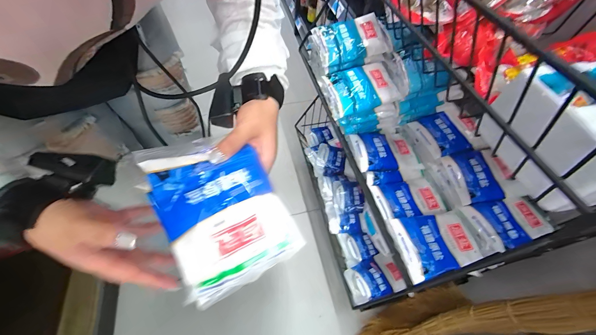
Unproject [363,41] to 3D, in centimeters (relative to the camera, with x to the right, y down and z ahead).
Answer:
(14.5, -27.7, 55.3)

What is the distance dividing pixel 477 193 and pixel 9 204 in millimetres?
674

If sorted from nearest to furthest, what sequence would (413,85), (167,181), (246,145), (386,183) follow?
1. (167,181)
2. (246,145)
3. (413,85)
4. (386,183)

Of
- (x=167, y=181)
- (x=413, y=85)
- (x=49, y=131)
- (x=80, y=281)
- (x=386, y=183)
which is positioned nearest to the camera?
(x=167, y=181)

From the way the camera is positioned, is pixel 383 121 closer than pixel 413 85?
No

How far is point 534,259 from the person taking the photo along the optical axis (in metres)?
0.563

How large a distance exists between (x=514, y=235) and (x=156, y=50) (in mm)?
728

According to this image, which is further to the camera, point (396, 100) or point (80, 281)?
point (80, 281)

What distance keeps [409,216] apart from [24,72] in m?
0.586

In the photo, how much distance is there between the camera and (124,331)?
2.246 ft

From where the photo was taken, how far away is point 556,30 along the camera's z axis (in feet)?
1.418

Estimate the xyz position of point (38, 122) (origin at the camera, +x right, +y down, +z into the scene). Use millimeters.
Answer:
(-359, -62, 348)

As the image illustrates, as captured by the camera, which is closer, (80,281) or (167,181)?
(167,181)

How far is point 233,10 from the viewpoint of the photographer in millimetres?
297

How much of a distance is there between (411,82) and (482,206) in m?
0.287

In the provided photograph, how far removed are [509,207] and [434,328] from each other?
0.319m

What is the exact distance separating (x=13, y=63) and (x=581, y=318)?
2.361 ft

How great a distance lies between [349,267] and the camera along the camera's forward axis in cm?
65.0

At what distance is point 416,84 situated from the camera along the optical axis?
0.525 meters

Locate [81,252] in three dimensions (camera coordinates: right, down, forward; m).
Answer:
(-0.197, 0.078, 0.229)

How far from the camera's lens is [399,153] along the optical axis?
1.947 ft

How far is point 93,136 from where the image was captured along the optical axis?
398 millimetres

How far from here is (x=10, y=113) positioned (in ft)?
1.021
